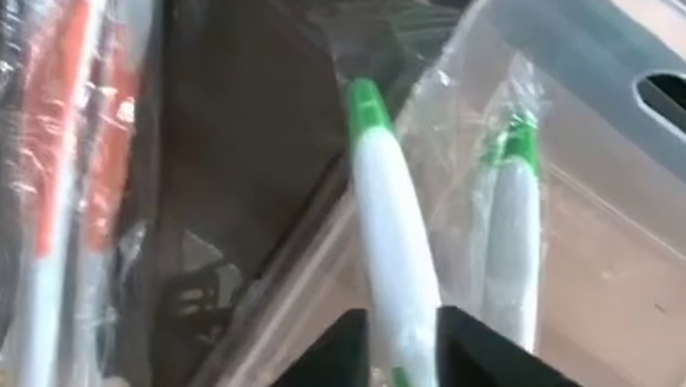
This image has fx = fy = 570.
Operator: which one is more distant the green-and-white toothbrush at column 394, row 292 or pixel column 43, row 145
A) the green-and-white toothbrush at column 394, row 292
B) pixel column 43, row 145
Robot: B)
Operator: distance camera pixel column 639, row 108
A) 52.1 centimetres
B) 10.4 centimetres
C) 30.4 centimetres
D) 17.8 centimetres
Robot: D)
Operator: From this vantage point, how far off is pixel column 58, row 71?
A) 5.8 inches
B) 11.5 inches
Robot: A)
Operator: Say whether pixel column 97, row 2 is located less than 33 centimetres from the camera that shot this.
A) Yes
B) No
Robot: A)
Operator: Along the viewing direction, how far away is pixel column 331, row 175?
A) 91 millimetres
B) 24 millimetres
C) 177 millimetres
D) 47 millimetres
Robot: C)
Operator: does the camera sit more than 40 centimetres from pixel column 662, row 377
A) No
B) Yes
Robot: A)
